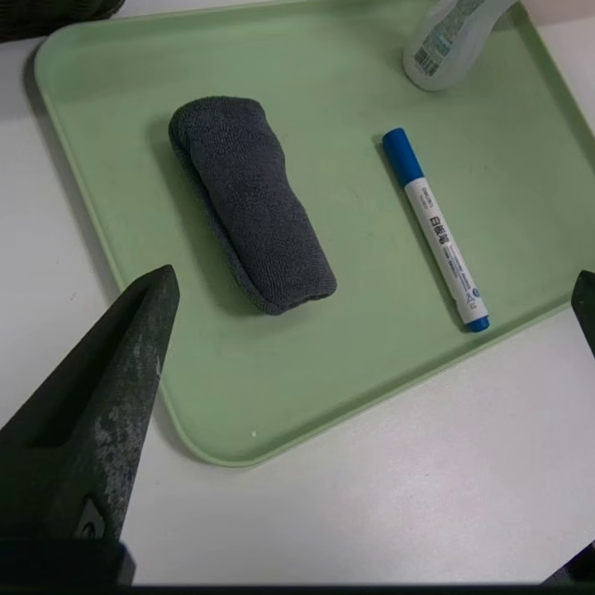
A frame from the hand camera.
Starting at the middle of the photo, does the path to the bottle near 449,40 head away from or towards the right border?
Towards.

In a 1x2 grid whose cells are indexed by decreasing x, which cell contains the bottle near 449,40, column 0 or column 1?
Column 0.

